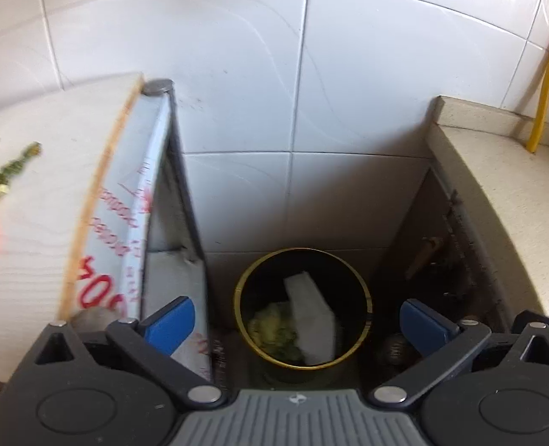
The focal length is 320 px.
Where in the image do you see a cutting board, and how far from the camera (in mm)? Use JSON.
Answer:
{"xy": [31, 230], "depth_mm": 184}

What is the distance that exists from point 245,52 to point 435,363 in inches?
14.04

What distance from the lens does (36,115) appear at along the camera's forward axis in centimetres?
29.6

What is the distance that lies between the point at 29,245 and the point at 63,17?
0.887 feet

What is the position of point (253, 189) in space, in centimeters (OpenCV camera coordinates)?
(-3.3, -5.3, 50.0)

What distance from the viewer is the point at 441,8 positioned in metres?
0.278

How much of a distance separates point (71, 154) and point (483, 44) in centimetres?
50.4

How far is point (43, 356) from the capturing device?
0.069 meters

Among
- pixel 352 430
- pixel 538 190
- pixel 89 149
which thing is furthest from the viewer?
pixel 538 190

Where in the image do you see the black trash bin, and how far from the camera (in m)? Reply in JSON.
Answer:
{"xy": [247, 294], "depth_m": 0.631}

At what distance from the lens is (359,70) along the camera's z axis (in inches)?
13.88

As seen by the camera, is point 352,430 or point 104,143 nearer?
point 352,430

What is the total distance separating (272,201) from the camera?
0.525 metres

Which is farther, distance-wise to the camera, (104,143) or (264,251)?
(264,251)

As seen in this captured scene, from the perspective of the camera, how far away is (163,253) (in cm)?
59.7

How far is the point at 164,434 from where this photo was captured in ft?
0.152

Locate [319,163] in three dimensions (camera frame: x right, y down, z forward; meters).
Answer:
(0.068, -0.089, 0.471)

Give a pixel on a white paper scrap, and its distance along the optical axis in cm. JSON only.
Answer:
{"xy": [311, 315], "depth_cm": 63.9}

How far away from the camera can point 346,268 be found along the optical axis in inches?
22.67

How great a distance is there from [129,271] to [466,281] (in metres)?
0.403
